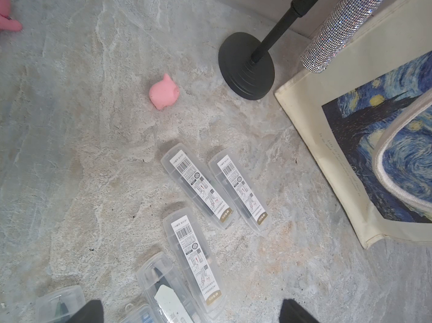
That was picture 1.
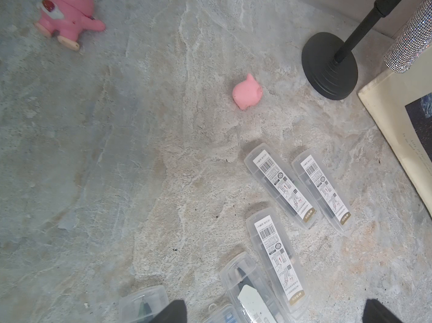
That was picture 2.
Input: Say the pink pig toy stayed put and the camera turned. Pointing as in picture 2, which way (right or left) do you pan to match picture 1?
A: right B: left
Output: A
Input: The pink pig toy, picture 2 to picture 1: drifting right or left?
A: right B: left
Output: B
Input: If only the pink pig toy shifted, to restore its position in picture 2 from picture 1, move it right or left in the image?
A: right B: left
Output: A
